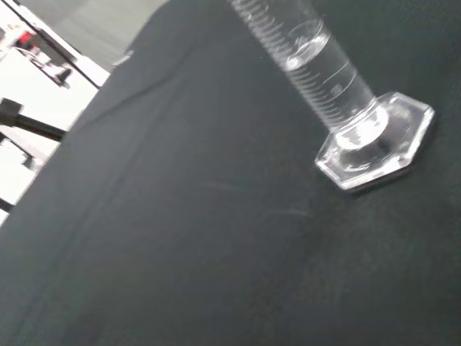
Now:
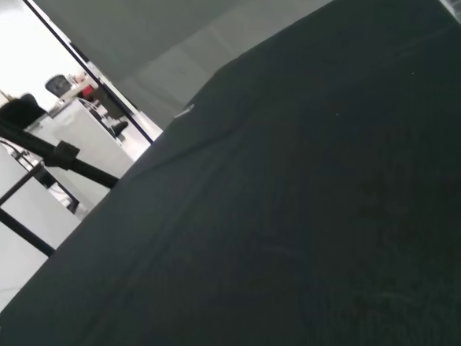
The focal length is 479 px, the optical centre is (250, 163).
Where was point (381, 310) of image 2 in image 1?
[286, 224]
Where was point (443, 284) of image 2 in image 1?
[330, 198]
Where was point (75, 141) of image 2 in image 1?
[19, 93]
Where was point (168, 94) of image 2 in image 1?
[110, 37]
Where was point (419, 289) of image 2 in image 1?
[313, 204]
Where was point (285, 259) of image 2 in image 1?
[215, 192]
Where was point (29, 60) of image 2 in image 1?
out of view
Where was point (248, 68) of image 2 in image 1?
[183, 9]
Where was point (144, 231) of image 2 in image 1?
[94, 179]
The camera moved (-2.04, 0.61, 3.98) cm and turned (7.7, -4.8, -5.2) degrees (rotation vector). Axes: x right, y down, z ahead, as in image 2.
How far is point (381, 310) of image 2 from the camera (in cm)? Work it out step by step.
Match in image 1: (286, 224)
Lens distortion: small
Without the rotation = (286, 224) rotated by (-7.7, 4.8, 5.2) degrees = (319, 297)
Parallax in x = 319 − 381 = -62 px
Pixels from centre = 319 − 250 = 69 px
Depth = (focal length × move right − pixels from centre × move ahead) / parallax = (479 × (-2.04) − 69 × 3.98) / (-62) = (-977.16 − 274.62) / (-62) = -1251.78 / (-62) = 20.2 cm
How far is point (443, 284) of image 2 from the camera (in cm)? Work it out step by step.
Match in image 1: (330, 198)
Lens distortion: small
Without the rotation = (330, 198) rotated by (-7.7, 4.8, 5.2) degrees = (367, 274)
Parallax in x = 367 − 443 = -76 px
Pixels from centre = 367 − 250 = 117 px
Depth = (focal length × move right − pixels from centre × move ahead) / parallax = (479 × (-2.04) − 117 × 3.98) / (-76) = (-977.16 − 465.66) / (-76) = -1442.82 / (-76) = 19.0 cm
